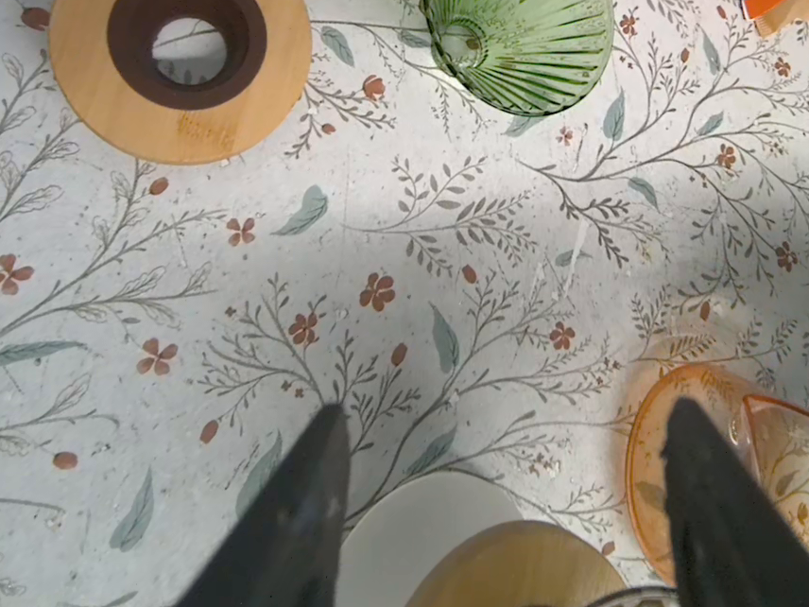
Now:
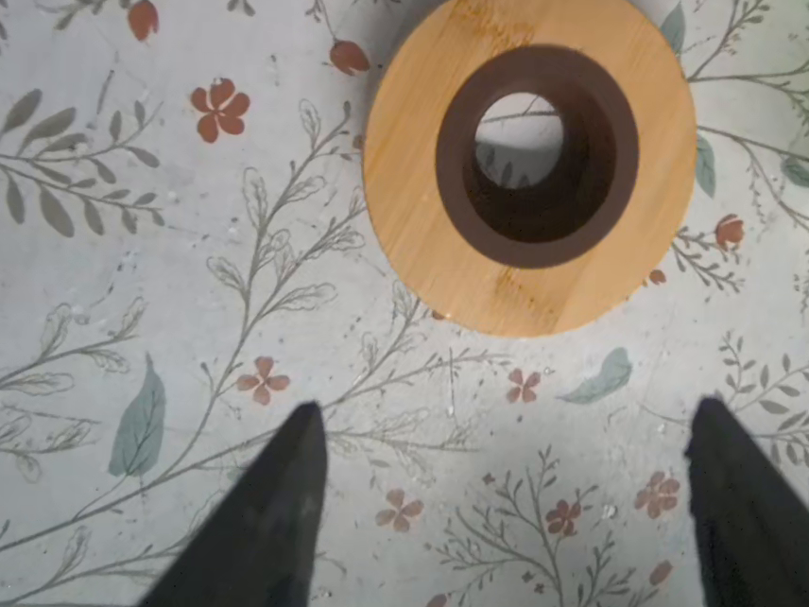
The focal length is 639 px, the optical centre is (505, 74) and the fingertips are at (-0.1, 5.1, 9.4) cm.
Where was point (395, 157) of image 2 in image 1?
[75, 53]
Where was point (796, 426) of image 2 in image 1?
[470, 215]
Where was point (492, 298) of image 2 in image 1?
[177, 135]
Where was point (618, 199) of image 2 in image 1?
[257, 50]
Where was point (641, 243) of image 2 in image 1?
[285, 75]
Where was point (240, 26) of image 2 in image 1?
out of view
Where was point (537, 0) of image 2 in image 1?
out of view
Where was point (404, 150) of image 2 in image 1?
[81, 47]
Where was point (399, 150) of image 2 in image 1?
[77, 48]
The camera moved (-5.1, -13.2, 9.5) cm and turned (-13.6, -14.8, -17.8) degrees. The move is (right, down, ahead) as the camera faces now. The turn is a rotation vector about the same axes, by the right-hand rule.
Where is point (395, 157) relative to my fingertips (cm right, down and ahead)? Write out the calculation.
In image 1: (75, 53)
Lens distortion: small
Corrected for the turn = (75, 53) rotated by (13.6, 14.8, 17.8) degrees = (312, -189)
Shift in y = -189 - 157 = -346 px
Pixels from centre = -189 - 74 = -263 px
Depth = (focal length * move down - pixels from centre * move ahead) / shift = (639 * (-13.2) - (-263) * 9.5) / (-346) = (-8434.8 - (-2498.5)) / (-346) = -5936.3 / (-346) = 17.2 cm
Right of the camera = (x - centre x) * depth / focal length = (395 - 505) * 17.2 / 639 = -3.0 cm
Down from the camera = (y - centre y) * depth / focal length = (157 - 74) * 17.2 / 639 = 2.2 cm
Offset = (right, down, depth) - fingertips = (-3.0, 2.2, 17.2) - (-0.1, 5.1, 9.4) = (-2.9, -2.9, 7.8) cm
Would the fingertips close on that exact spot? no
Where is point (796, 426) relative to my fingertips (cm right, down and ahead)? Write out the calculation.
In image 1: (470, 215)
Lens distortion: small
Corrected for the turn = (470, 215) rotated by (13.6, 14.8, 17.8) degrees = (616, 72)
Shift in y = 72 - 426 = -354 px
Pixels from centre = 72 - 74 = -2 px
Depth = (focal length * move down - pixels from centre * move ahead) / shift = (639 * (-13.2) - (-2) * 9.5) / (-354) = (-8434.8 - (-19)) / (-354) = -8415.8 / (-354) = 23.8 cm
Right of the camera: about 10.9 cm
Down from the camera: about 12.3 cm
Offset = (right, down, depth) - fingertips = (10.9, 12.3, 23.8) - (-0.1, 5.1, 9.4) = (11.0, 7.2, 14.4) cm
Would the fingertips close on that exact spot? no
